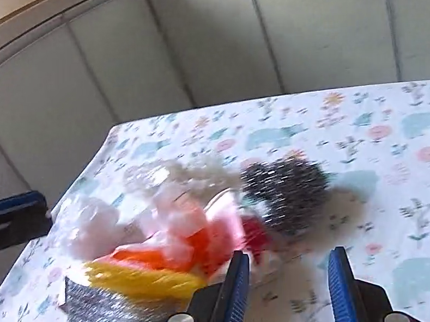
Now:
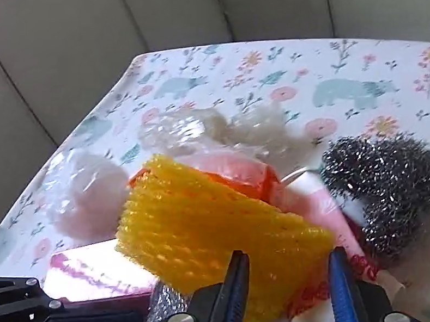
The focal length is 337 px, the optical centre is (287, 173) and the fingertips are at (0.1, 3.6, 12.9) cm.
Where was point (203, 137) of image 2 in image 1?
[168, 179]
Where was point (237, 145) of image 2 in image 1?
[190, 181]
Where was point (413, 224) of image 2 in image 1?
[308, 214]
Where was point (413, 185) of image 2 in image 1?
[306, 191]
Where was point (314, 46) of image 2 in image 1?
[246, 106]
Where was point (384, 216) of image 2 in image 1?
[285, 212]
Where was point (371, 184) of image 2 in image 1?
[275, 193]
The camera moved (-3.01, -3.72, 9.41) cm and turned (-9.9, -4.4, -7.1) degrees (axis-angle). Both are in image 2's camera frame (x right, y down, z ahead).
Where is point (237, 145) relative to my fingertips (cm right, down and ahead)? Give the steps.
Match in image 1: (190, 181)
Lens distortion: small
Corrected for the turn = (190, 181) rotated by (9.9, 4.4, 7.1) degrees = (220, 112)
Shift in y = 112 − 145 = -33 px
Pixels from centre = 112 − 173 = -61 px
Depth = (focal length × move down − pixels from centre × move ahead) ÷ shift = (337 × (-3.72) − (-61) × 9.41) ÷ (-33) = (-1253.64 − (-574.01)) ÷ (-33) = -679.63 ÷ (-33) = 20.6 cm
Right of the camera = (x − centre x) × depth ÷ focal length = (237 − 287) × 20.6 ÷ 337 = -3.1 cm
Down from the camera = (y − centre y) × depth ÷ focal length = (145 − 173) × 20.6 ÷ 337 = -1.7 cm
Offset = (right, down, depth) − fingertips = (-3.1, -1.7, 20.6) − (0.1, 3.6, 12.9) = (-3.2, -5.3, 7.7) cm
If I closed now, would that point be between the fingertips? no
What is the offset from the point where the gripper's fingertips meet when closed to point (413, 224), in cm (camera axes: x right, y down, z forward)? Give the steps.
Match in image 1: (308, 214)
Lens distortion: too large to triangulate
Depth ≈ 14.8 cm
Right of the camera ≈ 5.9 cm
Down from the camera ≈ 2.4 cm
Offset = (right, down, depth) − fingertips = (5.9, 2.4, 14.8) − (0.1, 3.6, 12.9) = (5.8, -1.2, 1.9) cm
If I closed now, would that point be between the fingertips? no
